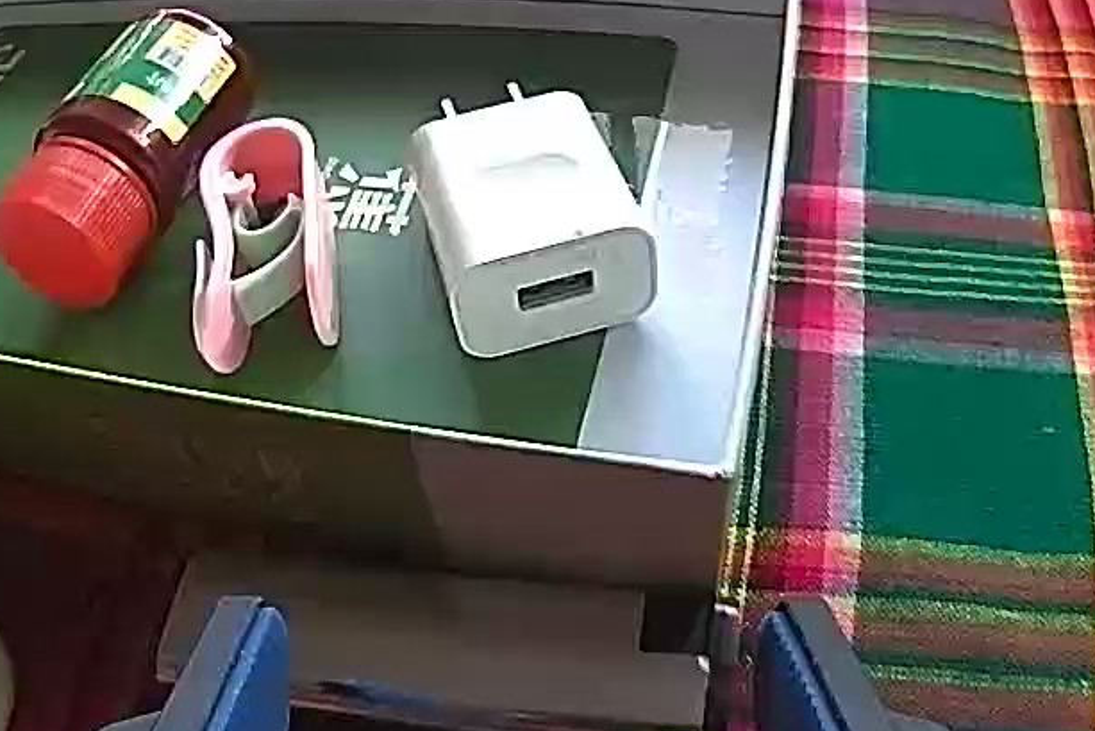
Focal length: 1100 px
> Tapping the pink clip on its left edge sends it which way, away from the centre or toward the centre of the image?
Toward the centre
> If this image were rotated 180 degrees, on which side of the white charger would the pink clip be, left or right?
Right
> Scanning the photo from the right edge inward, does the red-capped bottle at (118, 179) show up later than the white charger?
Yes
